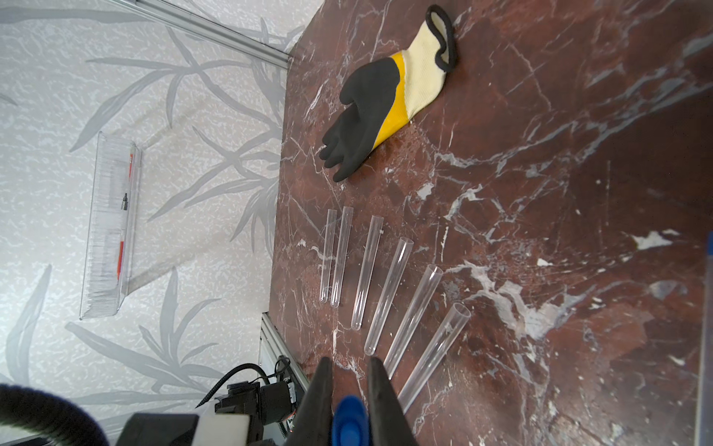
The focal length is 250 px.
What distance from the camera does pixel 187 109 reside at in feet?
2.123

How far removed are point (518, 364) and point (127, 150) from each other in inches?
28.11

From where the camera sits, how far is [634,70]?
139mm

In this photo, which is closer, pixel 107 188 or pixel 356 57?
pixel 356 57

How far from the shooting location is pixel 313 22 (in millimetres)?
555

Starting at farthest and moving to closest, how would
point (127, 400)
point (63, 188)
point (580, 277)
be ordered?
1. point (127, 400)
2. point (63, 188)
3. point (580, 277)

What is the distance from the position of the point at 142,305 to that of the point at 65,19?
0.608 metres

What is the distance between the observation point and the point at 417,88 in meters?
0.267

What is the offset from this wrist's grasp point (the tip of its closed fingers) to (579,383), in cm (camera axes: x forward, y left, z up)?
(5.7, -14.0, -3.9)

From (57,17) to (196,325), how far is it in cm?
71.1

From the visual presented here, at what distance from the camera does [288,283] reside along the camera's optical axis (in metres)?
0.605

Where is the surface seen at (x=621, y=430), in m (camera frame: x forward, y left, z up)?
(0.137, -0.149, -0.105)

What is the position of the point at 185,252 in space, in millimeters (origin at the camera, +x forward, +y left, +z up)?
(674, 438, -71)

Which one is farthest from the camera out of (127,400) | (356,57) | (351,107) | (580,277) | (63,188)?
(127,400)

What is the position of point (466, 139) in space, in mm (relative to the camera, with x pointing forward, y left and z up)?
(224, -106, 71)

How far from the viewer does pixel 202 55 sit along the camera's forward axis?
65.1cm

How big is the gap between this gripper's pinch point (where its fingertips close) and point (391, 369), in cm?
22.3

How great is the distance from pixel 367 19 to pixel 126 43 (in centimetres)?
58.4

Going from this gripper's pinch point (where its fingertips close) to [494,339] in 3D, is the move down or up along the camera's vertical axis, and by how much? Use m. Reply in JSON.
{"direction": "down", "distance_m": 0.033}

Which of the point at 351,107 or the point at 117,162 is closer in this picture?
the point at 351,107

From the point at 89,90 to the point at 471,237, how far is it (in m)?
0.810

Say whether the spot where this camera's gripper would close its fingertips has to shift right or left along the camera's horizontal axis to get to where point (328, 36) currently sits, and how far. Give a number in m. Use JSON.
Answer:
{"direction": "left", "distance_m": 0.038}

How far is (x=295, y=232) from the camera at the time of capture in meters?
0.580

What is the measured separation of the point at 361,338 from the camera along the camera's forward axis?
34.1 cm

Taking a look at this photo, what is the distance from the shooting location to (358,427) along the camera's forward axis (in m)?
0.071

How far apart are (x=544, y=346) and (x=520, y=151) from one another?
5.03 inches
